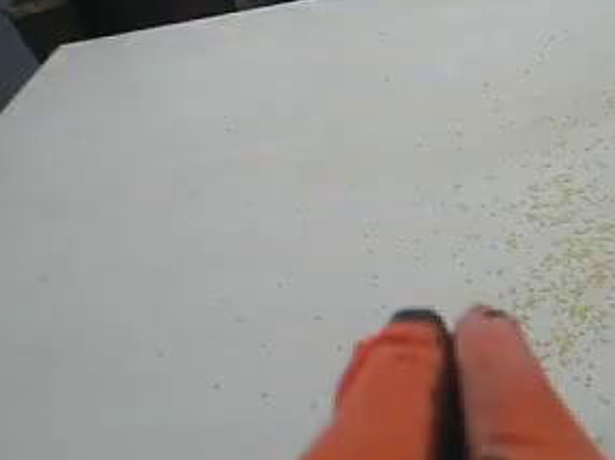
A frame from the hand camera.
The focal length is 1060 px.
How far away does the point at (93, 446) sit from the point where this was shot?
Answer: The point at (93, 446) sits about 43.8 cm away.
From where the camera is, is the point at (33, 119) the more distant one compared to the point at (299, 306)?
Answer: yes
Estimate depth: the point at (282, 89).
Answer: Somewhere near 63.0 cm.
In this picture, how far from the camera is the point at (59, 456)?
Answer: Roughly 44.1 cm from the viewpoint.
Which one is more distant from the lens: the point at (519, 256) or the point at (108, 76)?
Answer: I think the point at (108, 76).
